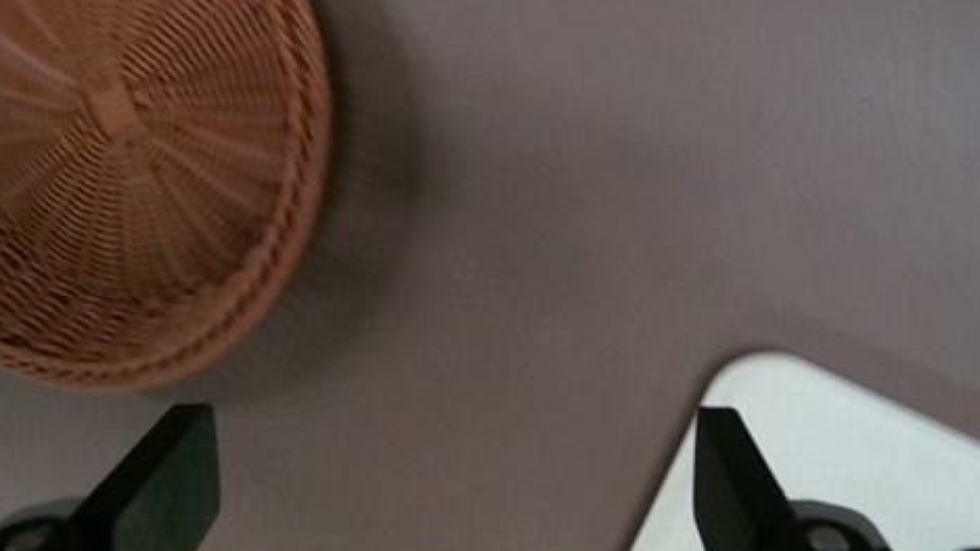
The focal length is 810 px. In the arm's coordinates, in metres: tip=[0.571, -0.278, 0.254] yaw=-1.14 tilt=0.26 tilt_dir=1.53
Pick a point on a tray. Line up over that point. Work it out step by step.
Tray: pixel (937, 482)
Spot straight below the gripper: (614, 234)
Error right in the picture ≈ 0.152 m
Error up in the picture ≈ -0.115 m
Picture right, in the arm's axes = (cos(yaw), sin(yaw)) = (cos(-1.14), sin(-1.14)) = (0.418, -0.909)
Picture up, in the arm's axes = (-sin(yaw), cos(yaw)) = (0.909, 0.418)
Move = error right * picture right + error up * picture up = 0.152 * (0.418, -0.909) + (-0.115) * (0.909, 0.418) = (-0.041, -0.186) m
New position = tip + move = (0.571, -0.278) + (-0.041, -0.186) = (0.530, -0.464) m
Length of the move = sqrt((-0.041)^2 + (-0.186)^2) = 0.190 m
Lined up already (within 0.02 m)? 0.190 >= 0.02, so no
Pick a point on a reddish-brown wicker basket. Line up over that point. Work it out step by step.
Reddish-brown wicker basket: pixel (84, 109)
Spot straight below the gripper: (614, 234)
Error right in the picture ≈ -0.298 m
Error up in the picture ≈ 0.068 m
Picture right, in the arm's axes = (cos(yaw), sin(yaw)) = (cos(-1.14), sin(-1.14)) = (0.418, -0.909)
Picture up, in the arm's axes = (-sin(yaw), cos(yaw)) = (0.909, 0.418)
Move = error right * picture right + error up * picture up = -0.298 * (0.418, -0.909) + 0.068 * (0.909, 0.418) = (-0.063, 0.299) m
New position = tip + move = (0.571, -0.278) + (-0.063, 0.299) = (0.508, 0.021) m
Length of the move = sqrt((-0.063)^2 + 0.299^2) = 0.306 m
Lined up already (within 0.02 m)? 0.306 >= 0.02, so no
